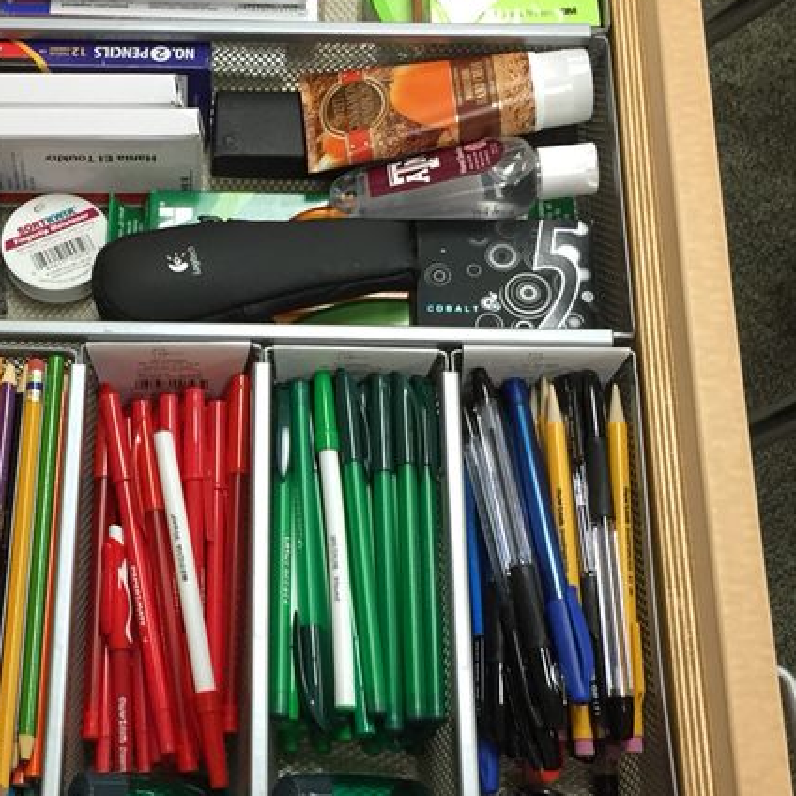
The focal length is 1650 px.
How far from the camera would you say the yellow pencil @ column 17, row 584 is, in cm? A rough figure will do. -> 65 cm
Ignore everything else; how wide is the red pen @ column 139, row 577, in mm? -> 9 mm
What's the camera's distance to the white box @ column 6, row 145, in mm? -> 712 mm
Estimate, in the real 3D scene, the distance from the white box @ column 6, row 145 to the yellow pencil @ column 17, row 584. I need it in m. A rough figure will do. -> 0.19 m
